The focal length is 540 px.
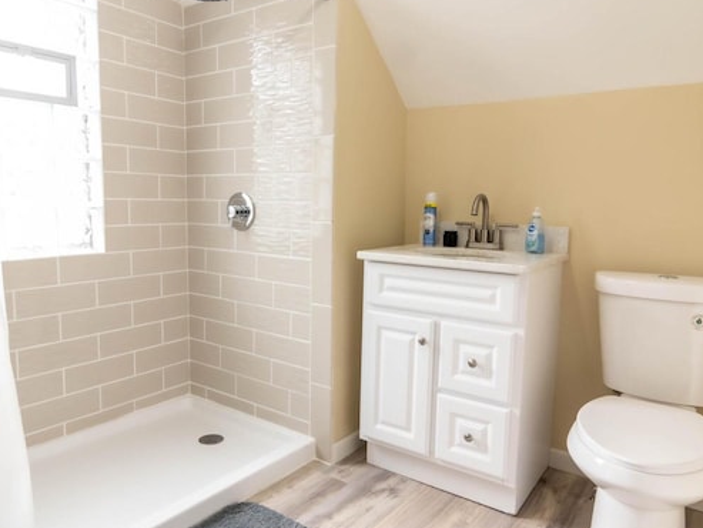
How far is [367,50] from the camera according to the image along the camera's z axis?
2.22 meters

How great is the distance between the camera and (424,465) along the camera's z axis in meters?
2.12

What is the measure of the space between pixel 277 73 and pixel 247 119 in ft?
0.79

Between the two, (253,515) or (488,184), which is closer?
(253,515)

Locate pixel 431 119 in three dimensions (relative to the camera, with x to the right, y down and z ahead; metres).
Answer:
(0.36, -0.65, 2.46)

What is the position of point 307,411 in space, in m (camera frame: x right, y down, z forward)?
(-0.19, 0.63, 2.29)

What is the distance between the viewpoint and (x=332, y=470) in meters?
2.20

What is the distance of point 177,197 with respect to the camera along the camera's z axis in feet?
8.36

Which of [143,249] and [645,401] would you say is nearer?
[645,401]

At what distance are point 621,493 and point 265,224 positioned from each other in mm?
1572

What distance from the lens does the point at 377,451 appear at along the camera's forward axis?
2.23 meters

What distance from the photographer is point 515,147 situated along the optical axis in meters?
2.27

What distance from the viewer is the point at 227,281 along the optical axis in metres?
2.48

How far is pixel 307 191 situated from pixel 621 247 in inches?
47.7

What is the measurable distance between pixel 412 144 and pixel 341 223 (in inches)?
24.4

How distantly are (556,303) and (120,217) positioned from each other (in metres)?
1.84

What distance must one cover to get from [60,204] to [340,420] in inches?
57.8

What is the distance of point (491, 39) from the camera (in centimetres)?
206

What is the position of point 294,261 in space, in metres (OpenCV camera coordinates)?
(-0.24, -0.01, 2.25)

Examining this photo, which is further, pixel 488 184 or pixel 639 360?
pixel 488 184

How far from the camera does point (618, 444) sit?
1537 mm
